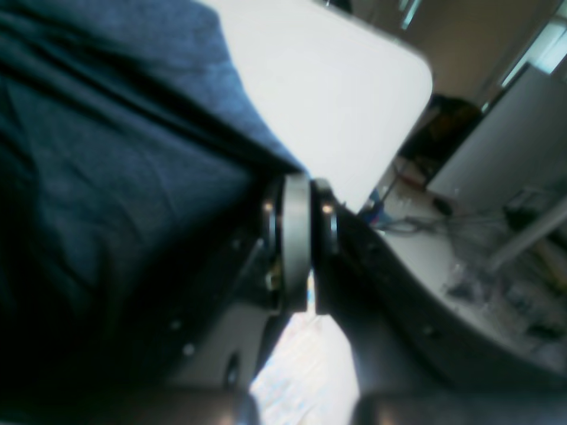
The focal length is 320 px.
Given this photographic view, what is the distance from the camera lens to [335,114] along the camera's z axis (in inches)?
23.70

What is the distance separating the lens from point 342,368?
1.899 feet

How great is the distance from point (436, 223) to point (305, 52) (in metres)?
0.843

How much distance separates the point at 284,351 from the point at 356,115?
1.464ft

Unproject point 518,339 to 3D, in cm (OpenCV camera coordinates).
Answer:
(62.7, 33.9, 81.9)

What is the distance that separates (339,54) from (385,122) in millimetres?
154

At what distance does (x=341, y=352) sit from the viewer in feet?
1.976

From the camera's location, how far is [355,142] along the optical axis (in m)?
0.636

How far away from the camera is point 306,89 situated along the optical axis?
577 millimetres

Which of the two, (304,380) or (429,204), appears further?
(429,204)

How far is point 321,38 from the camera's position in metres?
0.530

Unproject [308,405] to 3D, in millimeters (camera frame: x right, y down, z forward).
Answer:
(40, 305, 506)

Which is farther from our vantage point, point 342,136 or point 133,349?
point 342,136

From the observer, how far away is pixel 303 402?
1.666ft

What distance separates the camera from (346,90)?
57.6 centimetres

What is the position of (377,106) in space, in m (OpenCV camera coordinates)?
(0.175, -0.197, 0.594)

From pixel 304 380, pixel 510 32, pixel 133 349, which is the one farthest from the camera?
pixel 510 32

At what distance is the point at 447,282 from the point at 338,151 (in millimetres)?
536

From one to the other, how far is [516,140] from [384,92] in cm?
43.5

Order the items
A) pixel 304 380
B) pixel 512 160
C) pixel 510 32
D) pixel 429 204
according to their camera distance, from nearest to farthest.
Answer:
1. pixel 304 380
2. pixel 512 160
3. pixel 429 204
4. pixel 510 32

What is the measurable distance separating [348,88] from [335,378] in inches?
20.20

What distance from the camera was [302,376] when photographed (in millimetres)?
539

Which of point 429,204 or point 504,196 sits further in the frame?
point 429,204
